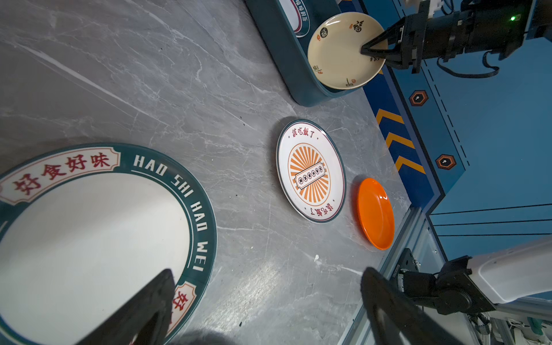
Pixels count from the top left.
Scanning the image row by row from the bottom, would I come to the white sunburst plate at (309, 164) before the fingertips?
No.
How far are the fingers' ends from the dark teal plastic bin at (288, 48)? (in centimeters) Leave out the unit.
35.1
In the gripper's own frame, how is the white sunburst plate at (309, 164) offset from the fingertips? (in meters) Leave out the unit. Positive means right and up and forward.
(+0.075, -0.070, +0.270)
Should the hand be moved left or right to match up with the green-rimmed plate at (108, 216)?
left
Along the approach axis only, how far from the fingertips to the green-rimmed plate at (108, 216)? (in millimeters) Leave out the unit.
80
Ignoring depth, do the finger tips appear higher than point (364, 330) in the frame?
Yes.
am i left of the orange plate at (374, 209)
Yes.
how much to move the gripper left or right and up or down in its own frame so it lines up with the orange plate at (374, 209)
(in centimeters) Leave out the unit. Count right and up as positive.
(+25.2, -20.1)
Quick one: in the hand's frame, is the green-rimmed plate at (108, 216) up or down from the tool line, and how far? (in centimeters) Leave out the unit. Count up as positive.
-2.9
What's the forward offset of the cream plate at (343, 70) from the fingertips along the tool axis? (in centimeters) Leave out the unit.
38.2
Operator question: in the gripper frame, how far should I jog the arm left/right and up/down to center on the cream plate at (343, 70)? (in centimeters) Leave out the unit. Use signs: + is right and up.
(+15.4, +8.0)
